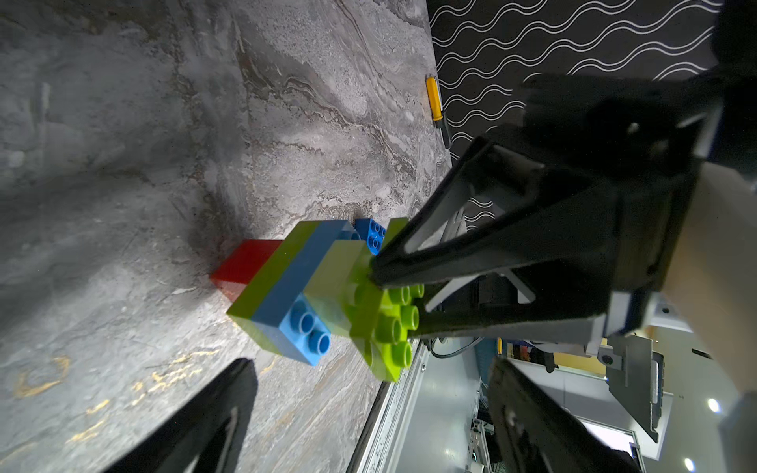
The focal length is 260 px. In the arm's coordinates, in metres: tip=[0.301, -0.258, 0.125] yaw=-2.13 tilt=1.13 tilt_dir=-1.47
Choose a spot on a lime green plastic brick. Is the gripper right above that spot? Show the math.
Lime green plastic brick: pixel (388, 349)
Going straight down, the gripper lands at: (287, 351)
Offset right in the image ~ 0.011 m
Offset up in the image ~ 0.005 m
Image right, in the arm's axes = (cos(yaw), sin(yaw)) = (cos(-2.13), sin(-2.13)) = (-0.531, -0.848)
Image up, in the arm's axes = (-sin(yaw), cos(yaw)) = (0.848, -0.531)
Move = offset right * image right + offset up * image up = 0.011 * (-0.531, -0.848) + 0.005 * (0.848, -0.531) = (-0.002, -0.012) m
Goal = tip + move = (0.301, -0.258) + (-0.002, -0.012) = (0.299, -0.270) m
Length of the move = sqrt((-0.002)**2 + (-0.012)**2) = 0.012 m
Lined up (within 0.02 m)? 0.012 < 0.02, so yes
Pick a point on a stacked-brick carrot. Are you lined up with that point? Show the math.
Stacked-brick carrot: pixel (287, 283)
Going straight down, the gripper lands at: (287, 351)
Offset right in the image ~ 0.002 m
Offset up in the image ~ 0.027 m
Image right, in the arm's axes = (cos(yaw), sin(yaw)) = (cos(-2.13), sin(-2.13)) = (-0.531, -0.848)
Image up, in the arm's axes = (-sin(yaw), cos(yaw)) = (0.848, -0.531)
Move = offset right * image right + offset up * image up = 0.002 * (-0.531, -0.848) + 0.027 * (0.848, -0.531) = (0.022, -0.016) m
Goal = tip + move = (0.301, -0.258) + (0.022, -0.016) = (0.323, -0.274) m
Length of the move = sqrt(0.022**2 + (-0.016)**2) = 0.027 m
Lined up (within 0.02 m)? 0.027 >= 0.02, so no
